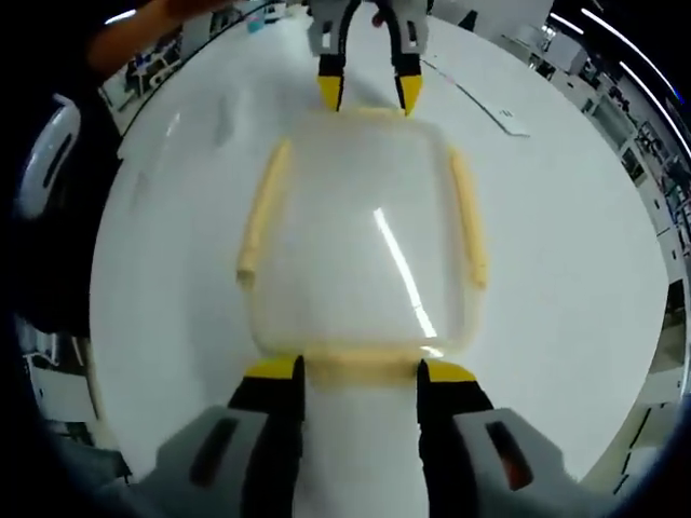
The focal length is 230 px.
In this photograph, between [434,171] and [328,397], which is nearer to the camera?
[328,397]

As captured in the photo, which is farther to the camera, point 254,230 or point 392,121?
point 392,121

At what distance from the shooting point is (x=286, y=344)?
12.3cm

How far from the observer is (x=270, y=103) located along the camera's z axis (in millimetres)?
206

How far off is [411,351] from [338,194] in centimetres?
11.6

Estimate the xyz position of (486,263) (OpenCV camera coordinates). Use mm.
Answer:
(91, 1, 142)

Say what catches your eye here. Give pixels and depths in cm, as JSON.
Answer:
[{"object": "latch", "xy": [356, 365], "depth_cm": 12.0}]

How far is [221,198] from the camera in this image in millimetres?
158

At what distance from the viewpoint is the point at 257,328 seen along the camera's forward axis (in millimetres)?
126

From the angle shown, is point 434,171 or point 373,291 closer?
point 373,291

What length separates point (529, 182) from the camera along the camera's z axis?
6.75 inches

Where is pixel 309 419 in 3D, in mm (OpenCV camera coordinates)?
(-28, 92, 108)

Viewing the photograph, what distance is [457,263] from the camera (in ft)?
0.465

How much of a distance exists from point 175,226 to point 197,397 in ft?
0.463

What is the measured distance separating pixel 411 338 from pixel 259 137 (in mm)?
216

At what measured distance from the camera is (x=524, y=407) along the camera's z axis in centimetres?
10.5

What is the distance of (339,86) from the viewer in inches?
6.12

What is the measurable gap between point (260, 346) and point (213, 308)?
44 mm
